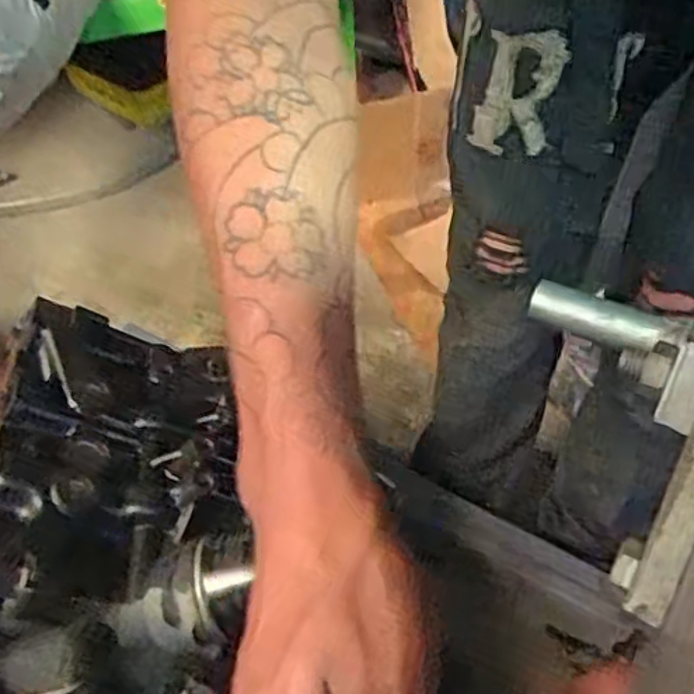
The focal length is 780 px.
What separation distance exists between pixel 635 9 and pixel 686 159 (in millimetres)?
105

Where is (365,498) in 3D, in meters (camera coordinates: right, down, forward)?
(0.006, 0.050, 0.266)

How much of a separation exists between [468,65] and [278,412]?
39.5 centimetres

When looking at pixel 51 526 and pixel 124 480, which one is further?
pixel 124 480

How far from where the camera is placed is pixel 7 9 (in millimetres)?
1044

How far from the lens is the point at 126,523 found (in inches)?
21.78

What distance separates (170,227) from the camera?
1.496 metres

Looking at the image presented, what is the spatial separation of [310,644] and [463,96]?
457 mm

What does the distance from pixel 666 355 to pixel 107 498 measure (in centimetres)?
40.9

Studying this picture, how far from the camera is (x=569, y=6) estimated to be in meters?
0.504

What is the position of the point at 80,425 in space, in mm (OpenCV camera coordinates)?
(-197, 58, 577)

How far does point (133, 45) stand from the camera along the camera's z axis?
4.166ft

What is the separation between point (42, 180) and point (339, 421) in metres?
1.370

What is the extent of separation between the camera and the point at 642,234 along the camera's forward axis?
0.566 metres

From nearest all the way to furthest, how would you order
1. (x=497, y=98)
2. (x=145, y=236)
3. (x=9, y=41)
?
(x=497, y=98)
(x=9, y=41)
(x=145, y=236)

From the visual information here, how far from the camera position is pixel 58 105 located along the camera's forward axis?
154.4 centimetres

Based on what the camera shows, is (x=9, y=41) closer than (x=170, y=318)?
Yes

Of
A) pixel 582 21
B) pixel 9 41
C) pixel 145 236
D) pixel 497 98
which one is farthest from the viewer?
pixel 145 236

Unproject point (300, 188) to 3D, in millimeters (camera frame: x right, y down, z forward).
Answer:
(-18, -62, 302)

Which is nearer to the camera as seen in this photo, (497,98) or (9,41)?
(497,98)

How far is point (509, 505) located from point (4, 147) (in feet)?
3.489

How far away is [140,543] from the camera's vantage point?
0.554 metres

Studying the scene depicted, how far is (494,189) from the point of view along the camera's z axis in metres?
0.603
